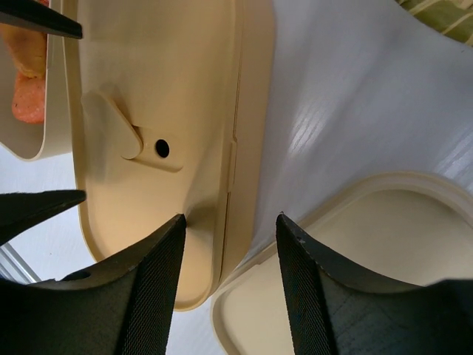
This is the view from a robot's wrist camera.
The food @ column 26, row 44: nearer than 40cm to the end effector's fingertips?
Yep

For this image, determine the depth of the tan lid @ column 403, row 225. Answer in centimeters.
13.8

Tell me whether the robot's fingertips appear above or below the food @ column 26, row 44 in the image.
Below

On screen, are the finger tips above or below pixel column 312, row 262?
Above

